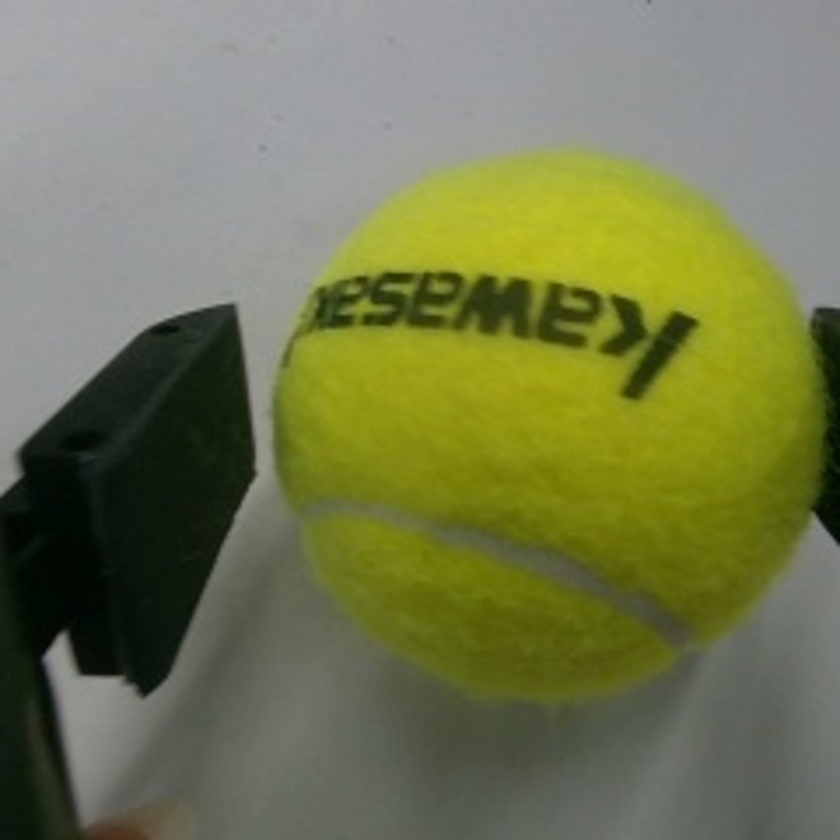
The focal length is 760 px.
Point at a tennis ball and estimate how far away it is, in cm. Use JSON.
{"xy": [547, 421], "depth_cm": 6.6}
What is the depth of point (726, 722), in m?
0.118
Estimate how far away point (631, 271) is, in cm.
7.0
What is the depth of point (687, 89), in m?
0.183
